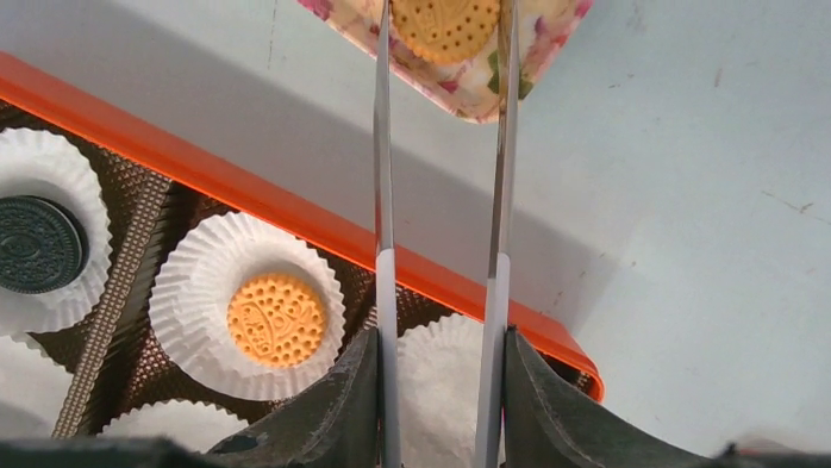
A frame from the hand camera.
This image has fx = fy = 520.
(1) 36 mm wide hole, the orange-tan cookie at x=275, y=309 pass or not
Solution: No
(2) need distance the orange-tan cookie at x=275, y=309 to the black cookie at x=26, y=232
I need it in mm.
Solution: 117
